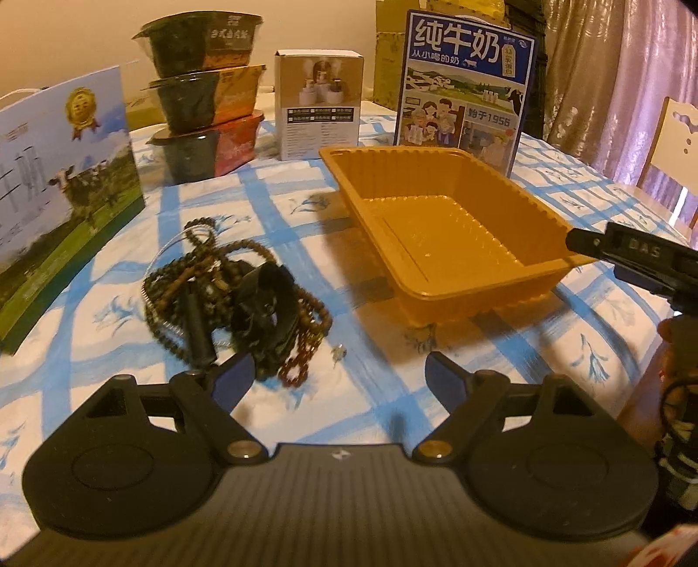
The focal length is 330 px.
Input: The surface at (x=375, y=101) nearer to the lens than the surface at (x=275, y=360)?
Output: No
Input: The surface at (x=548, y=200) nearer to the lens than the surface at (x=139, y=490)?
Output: No
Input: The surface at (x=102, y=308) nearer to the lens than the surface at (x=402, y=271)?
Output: No
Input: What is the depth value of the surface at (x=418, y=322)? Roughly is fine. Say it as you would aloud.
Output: Ten inches
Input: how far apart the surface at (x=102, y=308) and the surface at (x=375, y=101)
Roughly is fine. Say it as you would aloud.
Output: Forty-three inches
